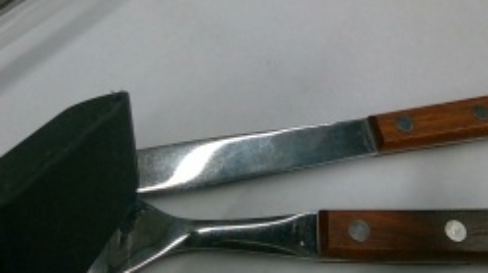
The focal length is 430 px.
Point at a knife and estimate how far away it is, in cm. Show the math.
Pixel: (191, 163)
Opposite edges: (383, 114), (389, 151)
Apparent size = √((389 − 383)² + (151 − 114)²) = 37 px
True size ≈ 1.2 cm
Depth = focal length × true size ÷ apparent size = 430 × 1.2 ÷ 37 = 13.9 cm
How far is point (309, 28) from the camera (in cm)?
17.2
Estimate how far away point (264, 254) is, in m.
0.118
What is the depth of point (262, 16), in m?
0.174
